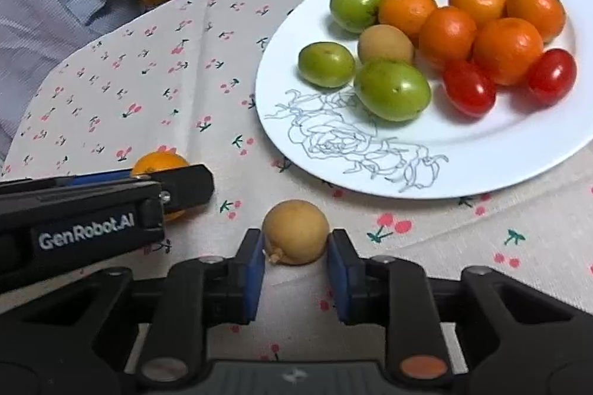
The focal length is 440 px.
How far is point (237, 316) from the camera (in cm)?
9.4
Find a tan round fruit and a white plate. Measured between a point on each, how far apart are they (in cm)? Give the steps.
Tan round fruit: pixel (379, 42), depth ≈ 20.7 cm
White plate: pixel (441, 154), depth ≈ 17.0 cm
Offset in the image plane ≈ 5.6 cm
Depth offset = 20.7 - 17.0 = 3.7 cm
Distance = √(offset in the image plane² + depth offset²) = √(5.6² + 3.7²) = 6.7 cm
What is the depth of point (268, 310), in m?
0.17
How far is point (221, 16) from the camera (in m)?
0.35
